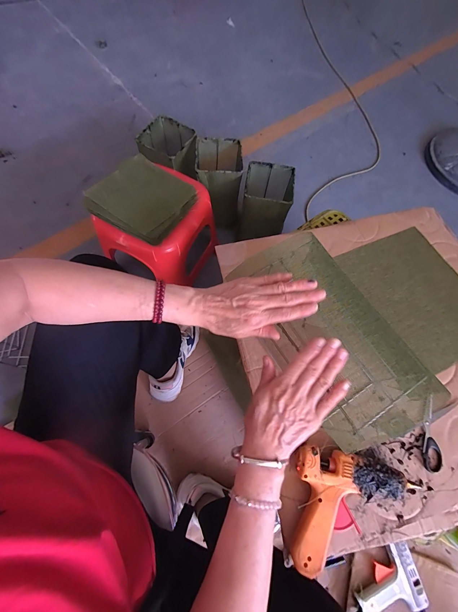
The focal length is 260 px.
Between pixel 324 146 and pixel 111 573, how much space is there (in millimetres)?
1484

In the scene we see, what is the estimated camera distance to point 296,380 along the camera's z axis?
0.326m

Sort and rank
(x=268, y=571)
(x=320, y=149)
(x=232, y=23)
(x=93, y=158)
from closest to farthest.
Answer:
(x=268, y=571), (x=93, y=158), (x=320, y=149), (x=232, y=23)

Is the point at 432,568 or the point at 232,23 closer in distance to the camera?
the point at 432,568

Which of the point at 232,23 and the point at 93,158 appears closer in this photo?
the point at 93,158

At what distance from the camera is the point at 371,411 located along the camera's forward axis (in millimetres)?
460

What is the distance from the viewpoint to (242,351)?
0.491 metres

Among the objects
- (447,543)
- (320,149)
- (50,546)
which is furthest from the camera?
(320,149)

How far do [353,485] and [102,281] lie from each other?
45.0cm

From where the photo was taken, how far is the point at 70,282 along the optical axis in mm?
315

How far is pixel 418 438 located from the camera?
446mm

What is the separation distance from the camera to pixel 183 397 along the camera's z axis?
767 mm

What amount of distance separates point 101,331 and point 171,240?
0.297 meters

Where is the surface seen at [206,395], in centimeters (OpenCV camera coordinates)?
(-6.6, 26.3, 77.3)

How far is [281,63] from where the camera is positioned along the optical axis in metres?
1.399

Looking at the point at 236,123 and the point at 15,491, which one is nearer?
the point at 15,491

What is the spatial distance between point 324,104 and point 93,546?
1.756 metres

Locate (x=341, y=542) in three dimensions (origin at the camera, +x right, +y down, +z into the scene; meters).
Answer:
(0.168, 0.354, 0.394)

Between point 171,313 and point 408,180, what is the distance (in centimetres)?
130.7

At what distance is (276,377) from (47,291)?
0.954 feet

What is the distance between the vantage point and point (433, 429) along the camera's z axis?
1.481 ft

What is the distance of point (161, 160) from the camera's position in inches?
31.22

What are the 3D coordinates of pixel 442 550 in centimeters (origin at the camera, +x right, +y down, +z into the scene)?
(53.3, 61.0, 65.6)
